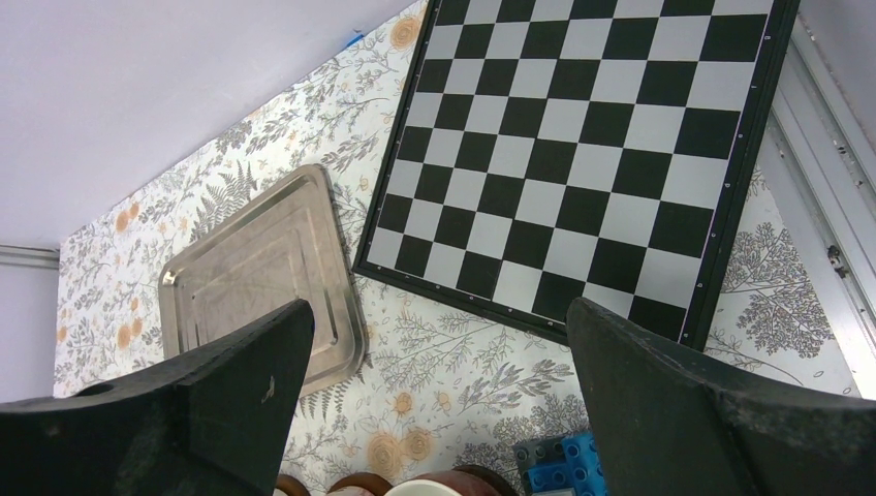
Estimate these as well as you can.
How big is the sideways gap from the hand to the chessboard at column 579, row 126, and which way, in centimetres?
Right by 11.1 cm

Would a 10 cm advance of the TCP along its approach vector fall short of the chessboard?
Yes

